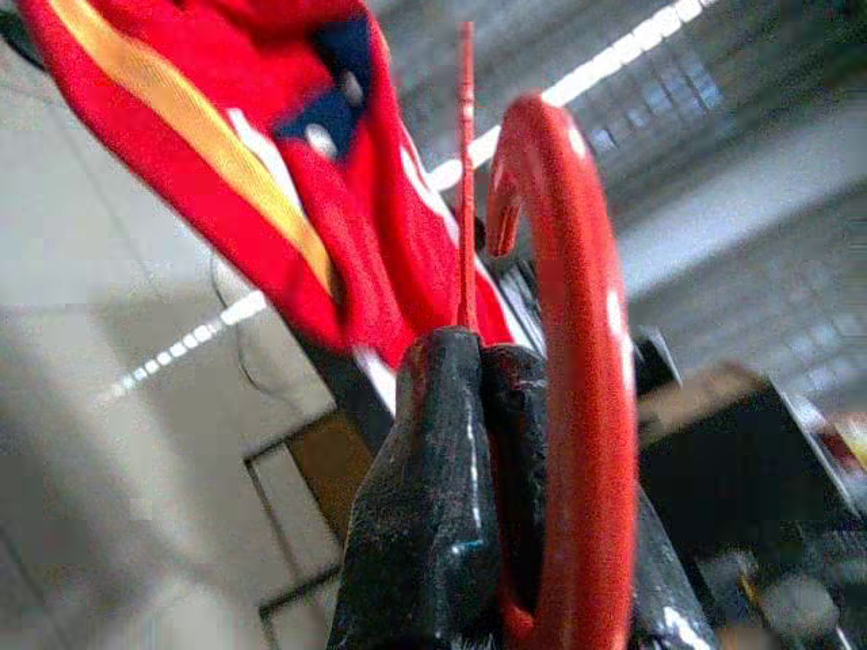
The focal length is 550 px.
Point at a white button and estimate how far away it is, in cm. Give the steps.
Position in the image: (320, 141)
Endpoints: (306, 126), (335, 155)
Size in pixels = √((335 − 306)² + (155 − 126)²) = 41 px
Real size ≈ 2.1 cm
Distance = focal length × real size / size in pixels = 550 × 2.1 / 41 = 28.2 cm
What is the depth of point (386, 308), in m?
0.248
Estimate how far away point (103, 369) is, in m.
1.033
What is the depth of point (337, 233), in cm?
24.1
